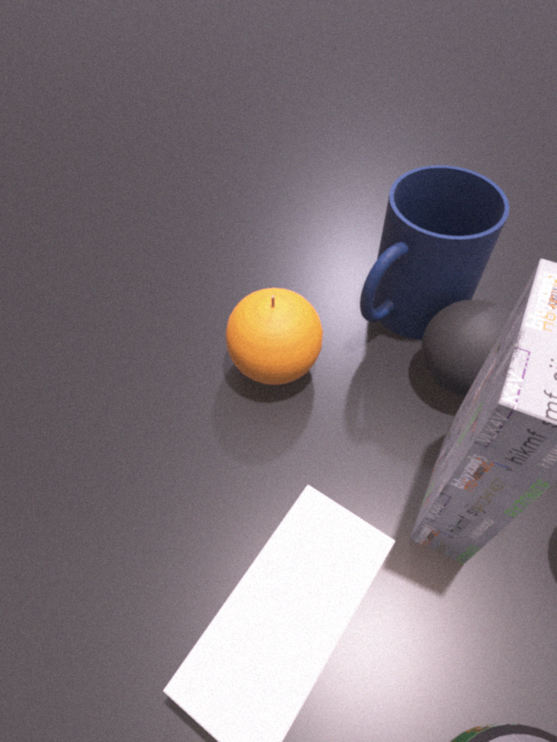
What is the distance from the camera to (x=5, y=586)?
0.319m

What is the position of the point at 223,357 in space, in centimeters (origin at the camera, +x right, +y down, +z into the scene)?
(-4.5, -1.1, 41.8)

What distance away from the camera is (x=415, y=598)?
311 mm

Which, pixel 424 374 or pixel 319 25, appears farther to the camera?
pixel 319 25

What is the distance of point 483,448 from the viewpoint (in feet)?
0.711

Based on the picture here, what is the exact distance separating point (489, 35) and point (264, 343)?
69.4 cm

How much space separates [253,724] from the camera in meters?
0.250

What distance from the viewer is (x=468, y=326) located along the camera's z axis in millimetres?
345

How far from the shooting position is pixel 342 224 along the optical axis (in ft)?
1.676

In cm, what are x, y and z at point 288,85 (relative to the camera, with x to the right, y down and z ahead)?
(1.3, -37.8, 67.2)

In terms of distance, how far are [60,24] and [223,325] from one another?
676 mm

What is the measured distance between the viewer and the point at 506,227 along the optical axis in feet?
1.652

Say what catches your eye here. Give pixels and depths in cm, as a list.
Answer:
- mug [429, 256]: 35.3 cm
- box [499, 432]: 20.4 cm

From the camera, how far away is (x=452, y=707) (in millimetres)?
279

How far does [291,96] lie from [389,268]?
1.277 feet

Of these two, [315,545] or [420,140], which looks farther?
[420,140]

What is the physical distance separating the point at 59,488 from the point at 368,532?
0.214 m

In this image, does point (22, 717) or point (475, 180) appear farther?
point (475, 180)
